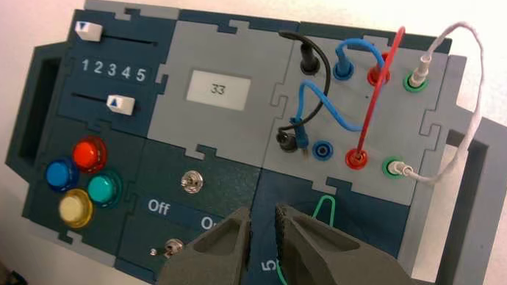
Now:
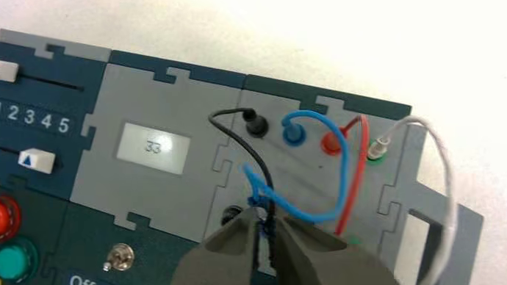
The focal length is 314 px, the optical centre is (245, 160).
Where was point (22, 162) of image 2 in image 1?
[109, 104]
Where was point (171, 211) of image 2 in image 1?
[234, 141]
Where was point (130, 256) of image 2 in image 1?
[199, 181]
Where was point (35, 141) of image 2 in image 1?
[117, 90]
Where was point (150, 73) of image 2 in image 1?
[214, 26]
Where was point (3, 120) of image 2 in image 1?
[90, 74]
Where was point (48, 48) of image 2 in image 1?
[126, 11]
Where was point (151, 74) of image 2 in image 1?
[215, 27]
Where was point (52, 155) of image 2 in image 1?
[132, 99]
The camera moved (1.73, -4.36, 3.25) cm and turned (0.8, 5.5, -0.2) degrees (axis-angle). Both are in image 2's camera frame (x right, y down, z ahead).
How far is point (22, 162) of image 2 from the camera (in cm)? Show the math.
Match in image 1: (109, 104)
Lens distortion: small
Without the rotation = (109, 104) rotated by (-0.8, -5.5, 0.2) degrees = (72, 105)
Shift in y = 105 - 162 = -57 px
Pixels from centre = 105 - 160 = -55 px
Depth = (focal length * move down - pixels from centre * move ahead) / shift = (314 * (-4.36) - (-55) * 3.25) / (-57) = (-1369.04 - (-178.75)) / (-57) = -1190.29 / (-57) = 20.9 cm
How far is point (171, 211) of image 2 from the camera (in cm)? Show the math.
Match in image 1: (234, 141)
Lens distortion: small
Without the rotation = (234, 141) rotated by (-0.8, -5.5, 0.2) degrees = (204, 145)
Shift in y = 145 - 211 = -66 px
Pixels from centre = 145 - 160 = -15 px
Depth = (focal length * move down - pixels from centre * move ahead) / shift = (314 * (-4.36) - (-15) * 3.25) / (-66) = (-1369.04 - (-48.75)) / (-66) = -1320.29 / (-66) = 20.0 cm
